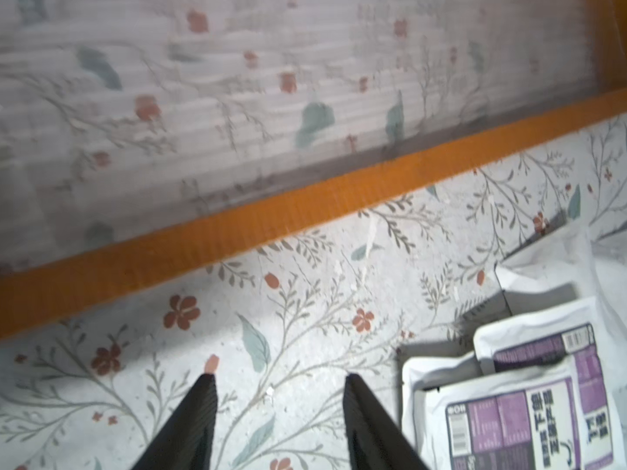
1. Starting from the current fingertip position, how should the arm move in the gripper frame to reach the barcode at x=459, y=424? A rough figure will do. Reply in plain English.
The move is 0.11 meters right, 0.09 meters down and 0.04 meters forward.
2. Is the white-backed bag at x=503, y=428 right of the gripper or left of it? Reply in plain English.
Confirmed: right.
